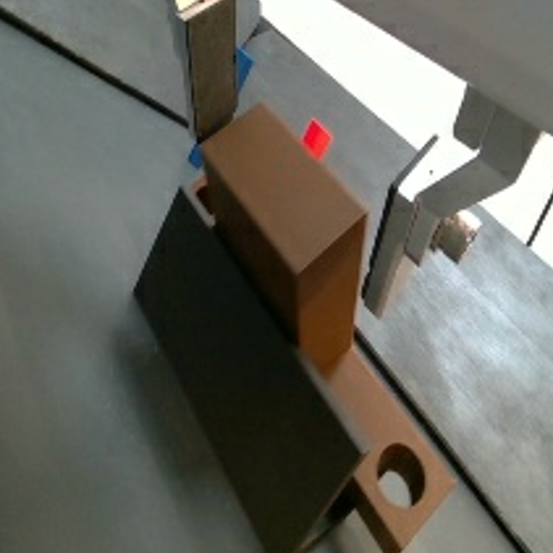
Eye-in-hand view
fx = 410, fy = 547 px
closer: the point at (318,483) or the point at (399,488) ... The point at (318,483).
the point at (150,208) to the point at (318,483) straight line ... 19.9 cm.
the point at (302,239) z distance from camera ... 13.2 cm.
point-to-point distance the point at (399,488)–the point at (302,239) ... 17.0 cm.
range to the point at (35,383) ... 13.2 cm.
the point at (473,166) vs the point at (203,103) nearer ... The point at (473,166).
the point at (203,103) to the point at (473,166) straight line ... 9.6 cm.
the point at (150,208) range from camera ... 28.5 cm.
